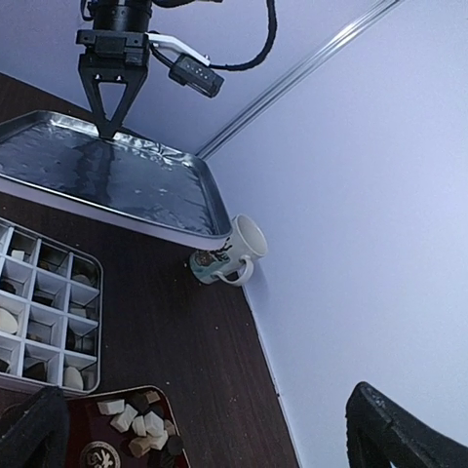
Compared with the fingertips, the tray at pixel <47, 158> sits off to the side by 4.7 in left.
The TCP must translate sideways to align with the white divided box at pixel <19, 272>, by 8.5 in left.
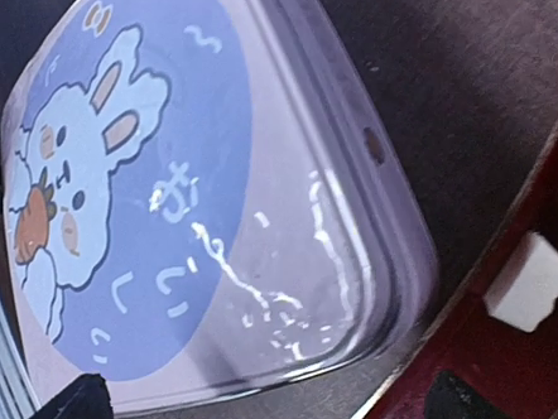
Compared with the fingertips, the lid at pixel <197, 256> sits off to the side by 0.7 in left.
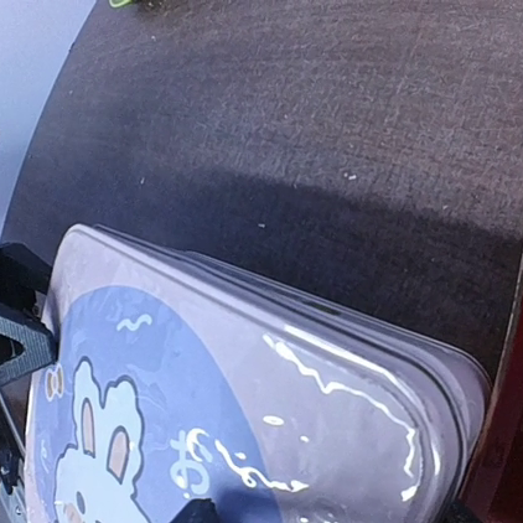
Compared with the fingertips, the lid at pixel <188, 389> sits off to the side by 1.3 in left.
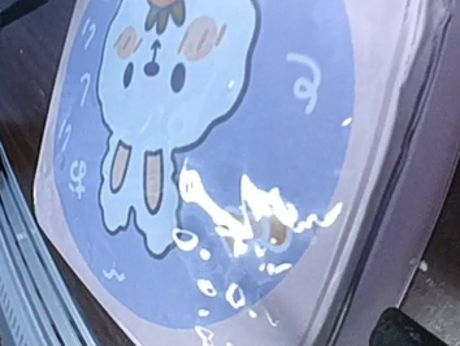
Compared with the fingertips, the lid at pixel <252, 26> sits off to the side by 0.8 in right.
